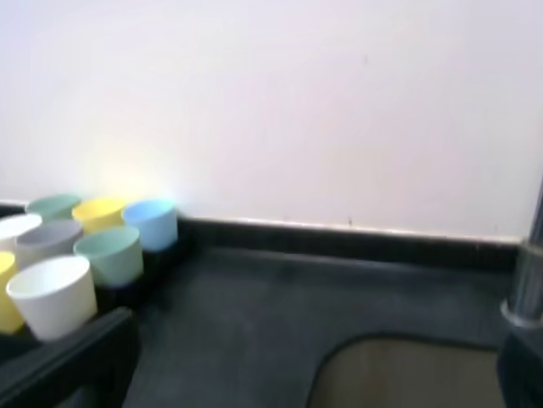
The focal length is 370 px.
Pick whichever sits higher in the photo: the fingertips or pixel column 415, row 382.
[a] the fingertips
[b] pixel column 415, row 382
a
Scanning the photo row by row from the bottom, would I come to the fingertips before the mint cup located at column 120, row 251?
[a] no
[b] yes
b
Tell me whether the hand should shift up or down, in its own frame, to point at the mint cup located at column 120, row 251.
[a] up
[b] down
b
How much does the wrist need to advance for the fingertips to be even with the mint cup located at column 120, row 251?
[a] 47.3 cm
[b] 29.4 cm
b
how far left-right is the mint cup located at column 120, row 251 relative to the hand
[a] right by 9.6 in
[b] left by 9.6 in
b
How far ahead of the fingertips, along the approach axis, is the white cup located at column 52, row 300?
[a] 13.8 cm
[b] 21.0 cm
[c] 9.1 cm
b
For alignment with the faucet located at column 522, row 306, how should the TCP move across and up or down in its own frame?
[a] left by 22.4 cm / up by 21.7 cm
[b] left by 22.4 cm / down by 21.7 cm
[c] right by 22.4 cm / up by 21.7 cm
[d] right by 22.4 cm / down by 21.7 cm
d
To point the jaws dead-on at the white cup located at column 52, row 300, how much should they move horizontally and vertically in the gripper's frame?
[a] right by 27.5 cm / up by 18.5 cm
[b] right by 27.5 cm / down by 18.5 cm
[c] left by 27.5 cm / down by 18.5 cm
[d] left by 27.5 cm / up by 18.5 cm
c
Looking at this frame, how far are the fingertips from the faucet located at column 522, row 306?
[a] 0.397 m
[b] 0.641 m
a
